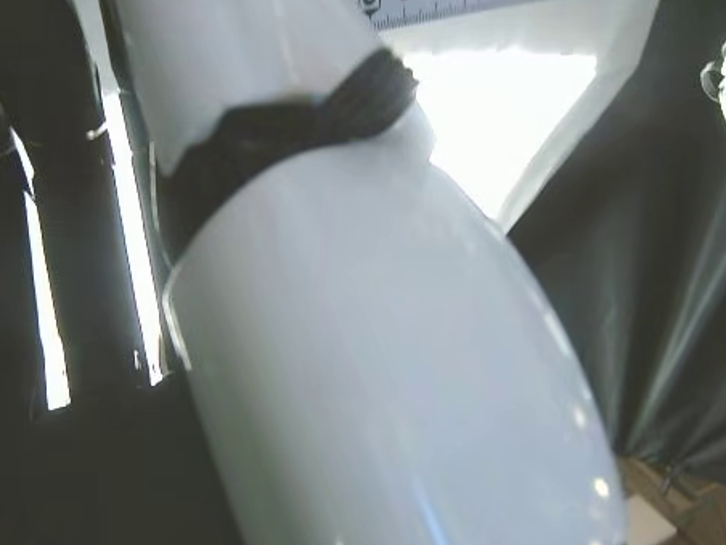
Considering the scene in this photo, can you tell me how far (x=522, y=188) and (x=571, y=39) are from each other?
0.188m

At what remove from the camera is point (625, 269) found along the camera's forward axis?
2.371 ft

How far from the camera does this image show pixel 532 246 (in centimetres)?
77.2

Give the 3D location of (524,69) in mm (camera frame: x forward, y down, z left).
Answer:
(448, -169, -134)

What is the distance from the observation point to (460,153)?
1.605ft

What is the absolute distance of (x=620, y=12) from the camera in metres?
0.460

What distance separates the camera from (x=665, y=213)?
2.216ft

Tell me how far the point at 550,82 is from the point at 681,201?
0.303 m

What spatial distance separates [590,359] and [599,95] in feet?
1.367

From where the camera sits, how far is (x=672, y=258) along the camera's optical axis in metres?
0.693

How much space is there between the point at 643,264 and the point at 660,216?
0.068 m

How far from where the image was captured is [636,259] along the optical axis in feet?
2.334

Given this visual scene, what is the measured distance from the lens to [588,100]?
0.537 metres

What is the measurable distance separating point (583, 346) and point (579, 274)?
0.120 metres

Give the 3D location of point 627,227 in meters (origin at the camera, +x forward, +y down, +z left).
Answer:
(0.699, -0.058, -0.342)

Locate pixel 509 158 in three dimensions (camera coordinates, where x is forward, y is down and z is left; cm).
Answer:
(54.3, -11.6, -14.8)

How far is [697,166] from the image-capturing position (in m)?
0.648
